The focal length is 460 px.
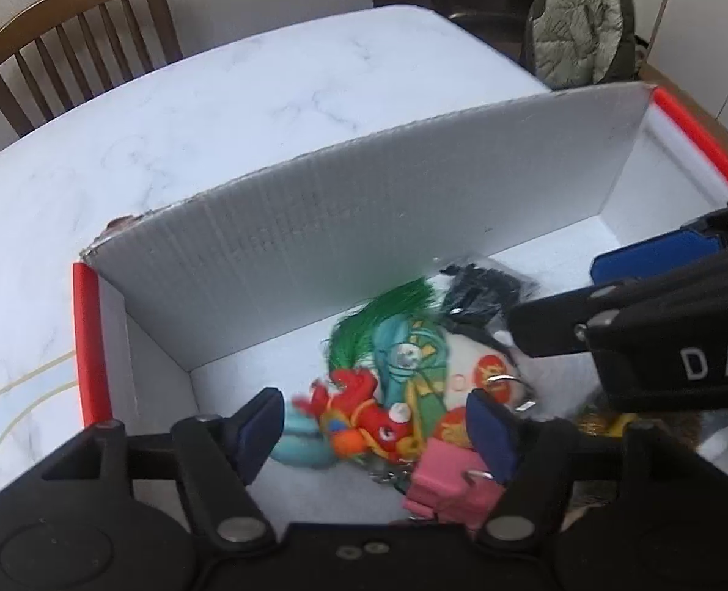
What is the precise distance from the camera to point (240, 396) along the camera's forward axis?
22.5 cm

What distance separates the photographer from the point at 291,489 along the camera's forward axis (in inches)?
7.91

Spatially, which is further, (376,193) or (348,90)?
(348,90)

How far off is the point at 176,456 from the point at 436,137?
0.148m

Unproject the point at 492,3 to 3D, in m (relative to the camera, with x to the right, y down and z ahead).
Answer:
(0.354, -0.819, 1.050)

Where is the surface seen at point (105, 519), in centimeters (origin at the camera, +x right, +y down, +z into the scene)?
(-4.1, 3.5, 5.7)

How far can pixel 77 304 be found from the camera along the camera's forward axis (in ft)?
0.445

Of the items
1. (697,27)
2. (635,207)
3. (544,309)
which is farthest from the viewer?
(697,27)

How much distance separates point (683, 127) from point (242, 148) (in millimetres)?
292

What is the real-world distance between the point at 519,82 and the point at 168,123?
30.7 cm

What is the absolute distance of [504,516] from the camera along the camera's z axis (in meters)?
0.062

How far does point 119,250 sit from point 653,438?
17.6cm

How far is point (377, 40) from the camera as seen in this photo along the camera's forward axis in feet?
1.290

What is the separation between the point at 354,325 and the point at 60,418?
0.618ft

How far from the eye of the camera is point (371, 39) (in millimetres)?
395

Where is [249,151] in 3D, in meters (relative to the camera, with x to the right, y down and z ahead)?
(-0.086, -0.107, 0.321)

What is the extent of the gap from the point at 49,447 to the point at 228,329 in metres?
0.142

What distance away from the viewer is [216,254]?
0.177m

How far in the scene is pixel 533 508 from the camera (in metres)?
0.063

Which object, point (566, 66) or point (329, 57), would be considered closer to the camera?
point (329, 57)

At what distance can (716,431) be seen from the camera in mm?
162

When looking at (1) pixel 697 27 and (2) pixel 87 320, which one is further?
(1) pixel 697 27

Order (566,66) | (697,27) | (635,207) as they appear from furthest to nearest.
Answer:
(697,27) > (566,66) > (635,207)
